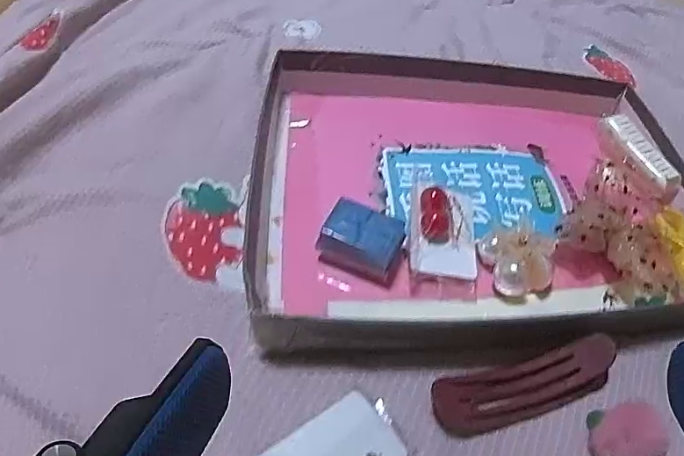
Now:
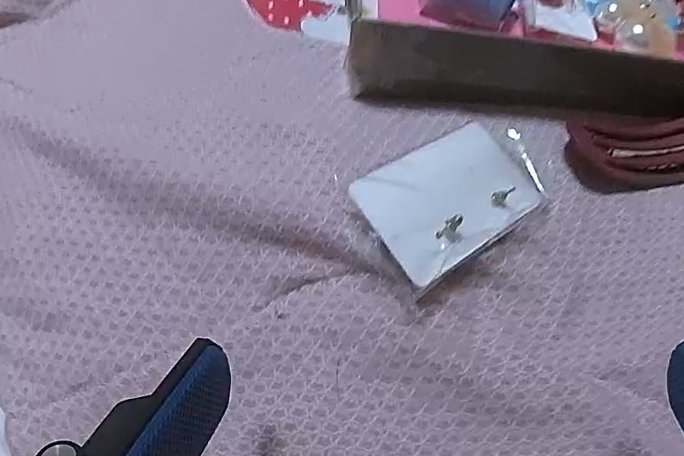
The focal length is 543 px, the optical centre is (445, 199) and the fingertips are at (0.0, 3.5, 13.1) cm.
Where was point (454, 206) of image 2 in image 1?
out of view
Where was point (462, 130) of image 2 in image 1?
[344, 399]
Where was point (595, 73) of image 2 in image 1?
[462, 334]
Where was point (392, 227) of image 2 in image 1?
out of view
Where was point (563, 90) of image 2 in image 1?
[436, 345]
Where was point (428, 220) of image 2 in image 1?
out of view
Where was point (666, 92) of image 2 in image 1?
[533, 334]
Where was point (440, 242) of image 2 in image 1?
out of view
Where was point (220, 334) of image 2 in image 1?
out of view
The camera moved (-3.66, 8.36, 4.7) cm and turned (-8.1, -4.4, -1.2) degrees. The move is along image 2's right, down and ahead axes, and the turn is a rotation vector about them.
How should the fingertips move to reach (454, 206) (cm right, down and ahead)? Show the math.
In image 1: out of view, so can't triangulate
Depth: about 18.2 cm
Right of the camera = (x - centre x) * depth / focal length = (454 - 445) * 18.2 / 543 = 0.3 cm
Down from the camera = (y - centre y) * depth / focal length = (206 - 199) * 18.2 / 543 = 0.2 cm
From the fingertips = (right, down, depth) - fingertips = (0.3, 0.2, 18.2) - (0.0, 3.5, 13.1) = (0.3, -3.3, 5.1) cm
Between the fingers? no
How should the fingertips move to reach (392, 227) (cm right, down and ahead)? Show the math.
In image 1: out of view, so can't triangulate
Depth: about 17.0 cm
Right of the camera = (x - centre x) * depth / focal length = (392 - 445) * 17.0 / 543 = -1.7 cm
Down from the camera = (y - centre y) * depth / focal length = (227 - 199) * 17.0 / 543 = 0.9 cm
From the fingertips = (right, down, depth) - fingertips = (-1.7, 0.9, 17.0) - (0.0, 3.5, 13.1) = (-1.7, -2.6, 3.9) cm
Between the fingers? no
